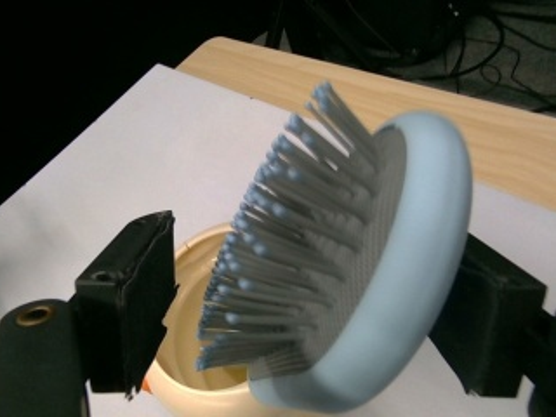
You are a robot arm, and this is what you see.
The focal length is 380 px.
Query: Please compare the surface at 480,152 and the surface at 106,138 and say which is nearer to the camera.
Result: The surface at 480,152.
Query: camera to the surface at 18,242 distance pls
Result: 16.0in.
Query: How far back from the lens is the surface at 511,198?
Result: 10.6in.
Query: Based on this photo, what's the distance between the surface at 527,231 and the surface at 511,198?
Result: 1.0in.
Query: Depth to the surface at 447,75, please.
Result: 51.0in.
